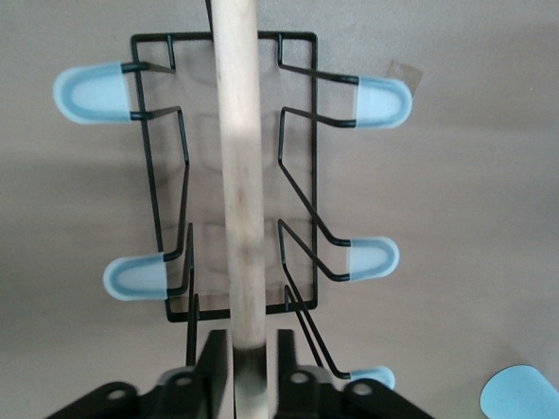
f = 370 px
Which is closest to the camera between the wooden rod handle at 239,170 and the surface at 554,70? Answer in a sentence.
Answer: Of the wooden rod handle at 239,170 and the surface at 554,70, the shallower in depth is the wooden rod handle at 239,170.
